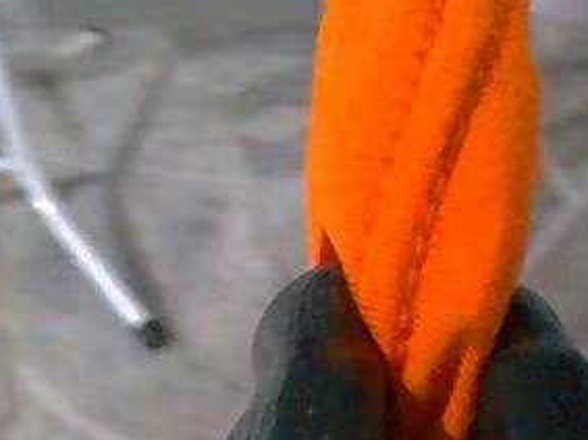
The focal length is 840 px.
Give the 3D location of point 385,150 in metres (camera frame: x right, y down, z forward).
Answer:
(0.008, -0.006, 0.074)

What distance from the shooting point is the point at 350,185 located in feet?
0.245

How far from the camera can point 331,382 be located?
2.56 inches

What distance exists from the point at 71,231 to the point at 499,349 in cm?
89.5

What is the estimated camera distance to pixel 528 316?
7.6 centimetres

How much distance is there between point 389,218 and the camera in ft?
0.237

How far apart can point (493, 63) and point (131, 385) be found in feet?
2.808

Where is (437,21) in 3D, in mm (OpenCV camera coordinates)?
(13, -18, 77)

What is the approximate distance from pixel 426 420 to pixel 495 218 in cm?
1.8

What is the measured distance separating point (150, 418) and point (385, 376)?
2.725 ft

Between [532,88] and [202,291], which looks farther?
[202,291]

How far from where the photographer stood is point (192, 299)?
3.147ft

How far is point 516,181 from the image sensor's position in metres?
0.073

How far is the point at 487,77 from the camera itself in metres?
0.075

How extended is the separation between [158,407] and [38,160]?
296mm

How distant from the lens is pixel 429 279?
0.071 m

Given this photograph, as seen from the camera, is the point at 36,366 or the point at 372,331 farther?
the point at 36,366

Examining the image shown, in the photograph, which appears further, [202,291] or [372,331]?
[202,291]

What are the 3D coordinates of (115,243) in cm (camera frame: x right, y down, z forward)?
(-21.1, 3.0, 101.5)

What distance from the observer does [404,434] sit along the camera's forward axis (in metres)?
0.069

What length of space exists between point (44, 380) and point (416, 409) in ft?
2.900
